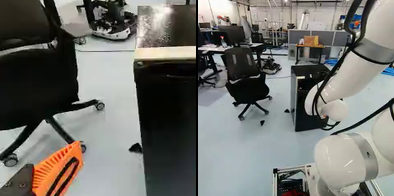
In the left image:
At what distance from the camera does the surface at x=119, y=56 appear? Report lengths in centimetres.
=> 208.0cm
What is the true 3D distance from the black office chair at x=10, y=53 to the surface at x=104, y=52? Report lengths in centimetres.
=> 121.1cm
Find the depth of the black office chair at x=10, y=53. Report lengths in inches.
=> 44.9in
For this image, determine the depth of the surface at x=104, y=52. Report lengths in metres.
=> 2.213m
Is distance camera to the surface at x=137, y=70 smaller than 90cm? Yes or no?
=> Yes
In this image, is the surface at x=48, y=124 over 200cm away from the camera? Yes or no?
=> No
